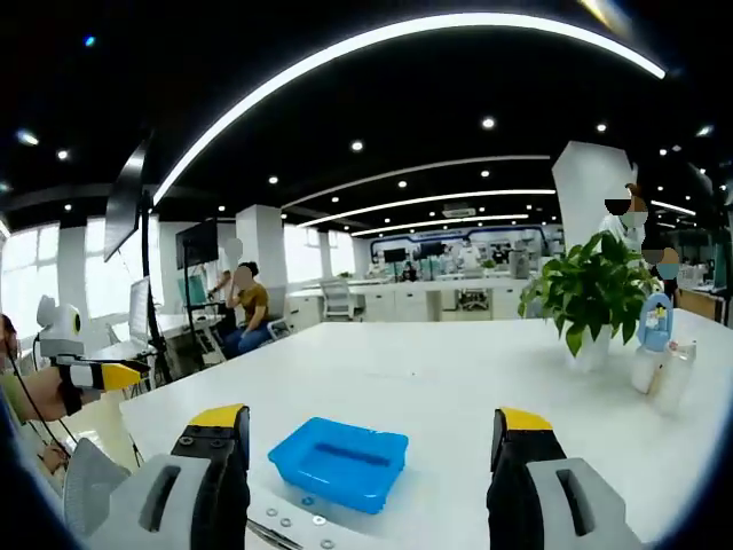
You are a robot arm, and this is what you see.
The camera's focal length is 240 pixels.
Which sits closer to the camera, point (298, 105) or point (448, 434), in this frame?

point (448, 434)

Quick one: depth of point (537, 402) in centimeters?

about 33.3 cm

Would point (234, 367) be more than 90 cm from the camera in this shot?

no

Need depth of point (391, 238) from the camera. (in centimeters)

about 453.7 cm

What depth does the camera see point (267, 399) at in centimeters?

about 46.5 cm

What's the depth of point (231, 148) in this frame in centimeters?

about 218.1 cm

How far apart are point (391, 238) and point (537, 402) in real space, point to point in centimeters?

about 438.3 cm

